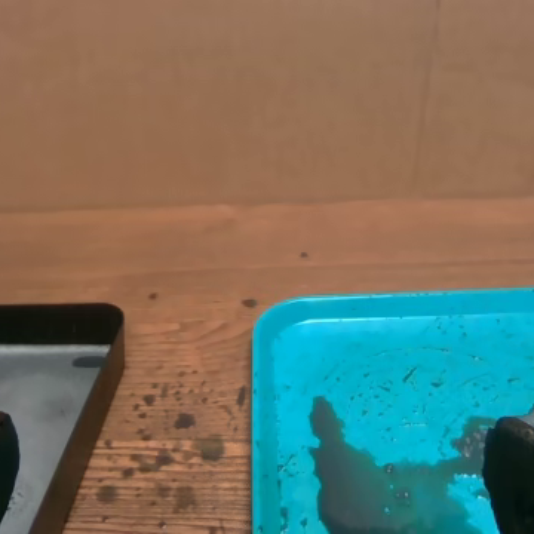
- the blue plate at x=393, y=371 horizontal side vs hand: right
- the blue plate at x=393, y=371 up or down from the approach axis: down
